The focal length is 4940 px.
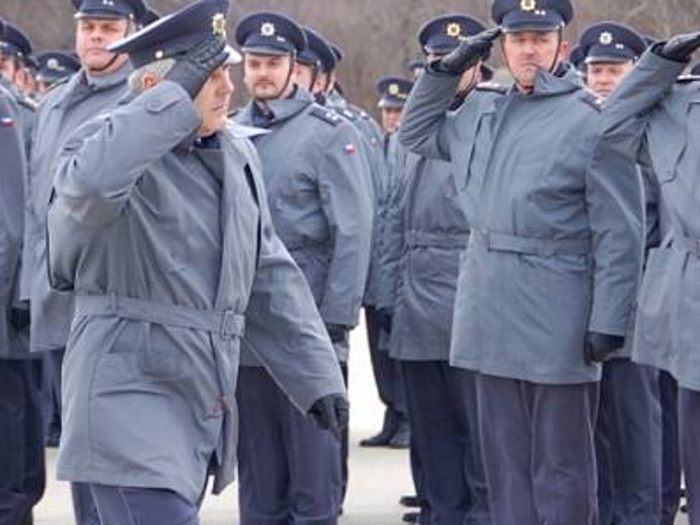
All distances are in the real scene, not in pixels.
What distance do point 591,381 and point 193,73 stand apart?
5.61 m

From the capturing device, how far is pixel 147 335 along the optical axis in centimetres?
1204

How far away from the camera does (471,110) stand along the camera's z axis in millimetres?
17750

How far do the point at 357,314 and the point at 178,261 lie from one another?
868cm

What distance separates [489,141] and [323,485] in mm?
3238

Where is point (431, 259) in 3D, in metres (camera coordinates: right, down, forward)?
(0.36, -0.01, 21.91)

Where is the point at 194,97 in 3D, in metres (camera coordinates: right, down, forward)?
(-0.37, -0.40, 11.93)

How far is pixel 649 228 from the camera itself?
22.7 meters

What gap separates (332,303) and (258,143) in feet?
2.94

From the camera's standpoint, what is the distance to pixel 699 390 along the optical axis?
16337mm

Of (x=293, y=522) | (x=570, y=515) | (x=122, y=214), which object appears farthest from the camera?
(x=293, y=522)

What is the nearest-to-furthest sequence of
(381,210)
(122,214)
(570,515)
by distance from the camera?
(122,214)
(570,515)
(381,210)

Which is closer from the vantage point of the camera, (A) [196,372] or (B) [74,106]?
(A) [196,372]

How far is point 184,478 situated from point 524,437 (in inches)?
220

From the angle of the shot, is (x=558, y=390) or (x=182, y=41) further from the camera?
(x=558, y=390)

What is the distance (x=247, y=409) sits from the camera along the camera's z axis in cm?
2070

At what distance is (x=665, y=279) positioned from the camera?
656 inches

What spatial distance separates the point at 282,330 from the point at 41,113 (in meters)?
7.37

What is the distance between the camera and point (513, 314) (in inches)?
679

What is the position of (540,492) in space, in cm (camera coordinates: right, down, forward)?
(66, 80, 1721)

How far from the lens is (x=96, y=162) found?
11655mm

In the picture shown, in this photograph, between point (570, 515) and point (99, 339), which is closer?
point (99, 339)

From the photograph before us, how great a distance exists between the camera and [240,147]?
1252 cm
